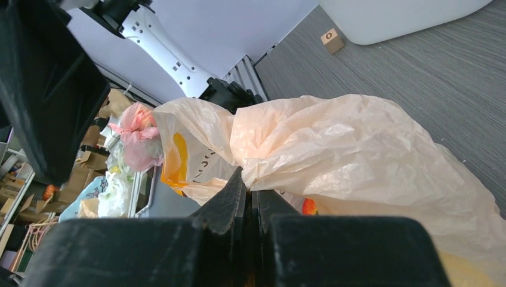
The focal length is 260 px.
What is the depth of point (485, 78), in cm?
30.2
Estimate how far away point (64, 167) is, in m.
0.115
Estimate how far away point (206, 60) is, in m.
0.752
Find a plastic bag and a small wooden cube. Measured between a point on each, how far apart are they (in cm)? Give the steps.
Plastic bag: at (138, 130), depth ≈ 83.2 cm
Small wooden cube: at (332, 42), depth ≈ 48.8 cm
Gap across the image ≈ 54.5 cm
Depth gap = 83.2 − 48.8 = 34.4 cm
Straight-line distance = √(gap across the image² + depth gap²) = √(54.5² + 34.4²) = 64.4 cm
